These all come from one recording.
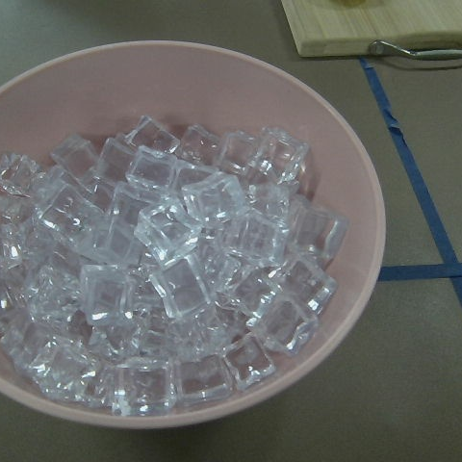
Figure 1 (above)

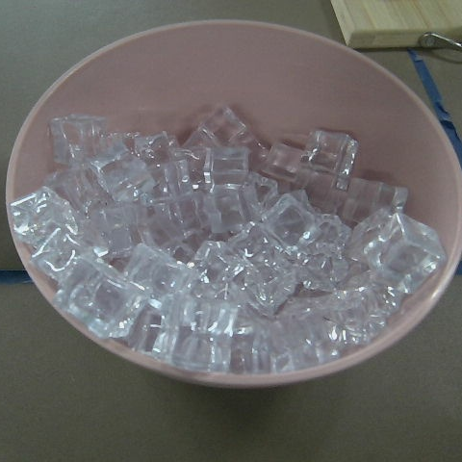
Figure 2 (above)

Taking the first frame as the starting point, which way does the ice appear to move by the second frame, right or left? left
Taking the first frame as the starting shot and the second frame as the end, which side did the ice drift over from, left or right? right
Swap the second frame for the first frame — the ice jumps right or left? right
